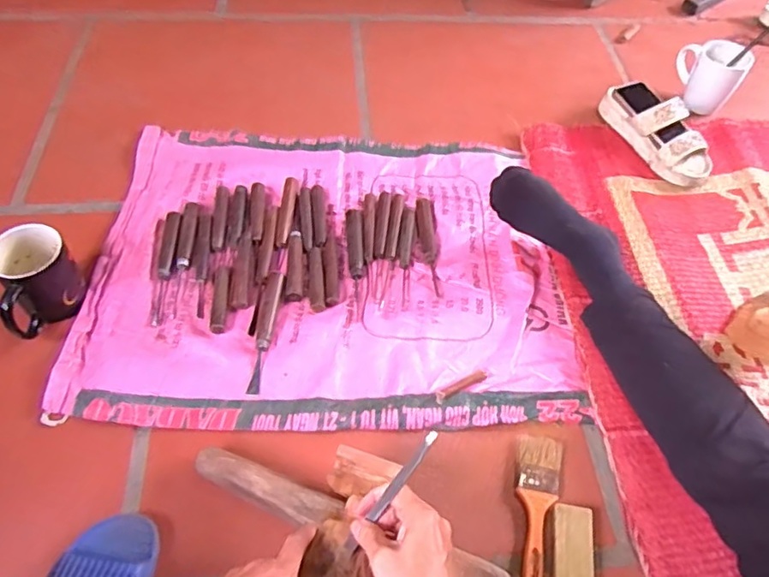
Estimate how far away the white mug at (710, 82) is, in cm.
104.3
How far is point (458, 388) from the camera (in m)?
0.687
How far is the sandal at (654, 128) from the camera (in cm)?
96.5
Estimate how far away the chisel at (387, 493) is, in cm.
49.8
